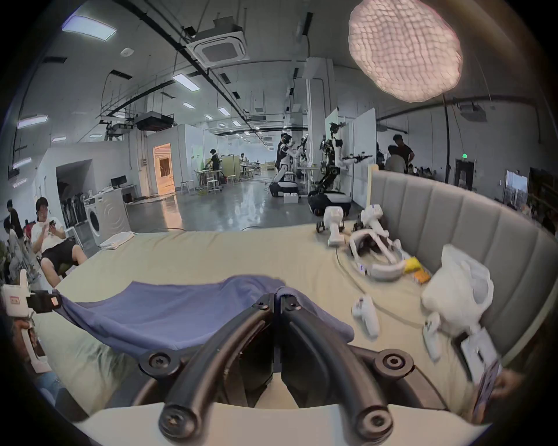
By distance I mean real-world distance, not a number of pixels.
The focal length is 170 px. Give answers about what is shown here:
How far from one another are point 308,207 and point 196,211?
242.4 centimetres

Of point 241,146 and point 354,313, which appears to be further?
point 241,146

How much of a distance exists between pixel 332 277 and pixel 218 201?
4051 mm

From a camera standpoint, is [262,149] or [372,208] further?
[262,149]

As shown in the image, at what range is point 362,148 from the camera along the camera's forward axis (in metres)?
2.504

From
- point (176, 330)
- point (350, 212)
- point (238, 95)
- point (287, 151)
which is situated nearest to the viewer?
point (176, 330)

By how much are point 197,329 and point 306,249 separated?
0.553 metres

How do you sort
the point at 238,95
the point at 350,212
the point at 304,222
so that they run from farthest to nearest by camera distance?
the point at 238,95, the point at 350,212, the point at 304,222

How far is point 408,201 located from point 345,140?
3.340 meters

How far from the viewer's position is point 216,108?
5.814 metres

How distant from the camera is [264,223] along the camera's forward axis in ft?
8.163

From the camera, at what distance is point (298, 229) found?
97.2cm

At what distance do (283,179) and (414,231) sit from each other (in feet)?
12.458

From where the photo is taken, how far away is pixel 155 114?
4.184 m

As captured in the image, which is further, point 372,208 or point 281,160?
point 281,160

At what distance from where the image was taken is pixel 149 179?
5801mm

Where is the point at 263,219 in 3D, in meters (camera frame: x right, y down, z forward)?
(-0.258, -0.061, 2.646)

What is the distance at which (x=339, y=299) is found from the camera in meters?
0.450

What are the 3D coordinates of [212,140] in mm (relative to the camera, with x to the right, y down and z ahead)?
(-3016, -3738, 6495)

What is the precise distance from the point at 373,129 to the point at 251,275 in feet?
8.661

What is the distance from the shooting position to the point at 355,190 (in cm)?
307.1

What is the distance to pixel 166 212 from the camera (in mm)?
3485

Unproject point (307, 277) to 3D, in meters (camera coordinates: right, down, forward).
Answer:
(0.101, 0.193, 0.564)
